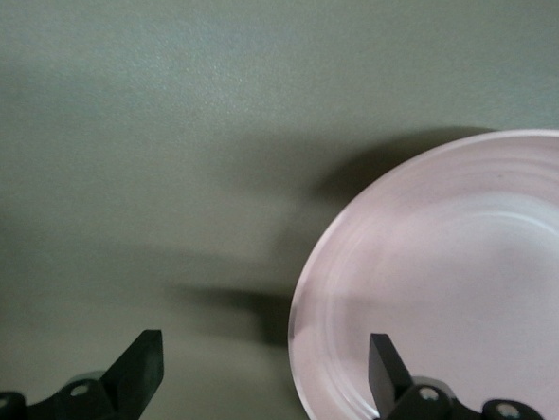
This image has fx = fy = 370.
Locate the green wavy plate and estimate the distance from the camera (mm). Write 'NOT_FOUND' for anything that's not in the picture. NOT_FOUND
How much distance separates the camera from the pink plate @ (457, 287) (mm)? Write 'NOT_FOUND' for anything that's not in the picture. around 190 mm
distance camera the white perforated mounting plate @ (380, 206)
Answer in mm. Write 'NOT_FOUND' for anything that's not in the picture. NOT_FOUND
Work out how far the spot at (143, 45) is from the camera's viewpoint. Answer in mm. around 176 mm
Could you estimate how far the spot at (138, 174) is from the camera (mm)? around 191 mm
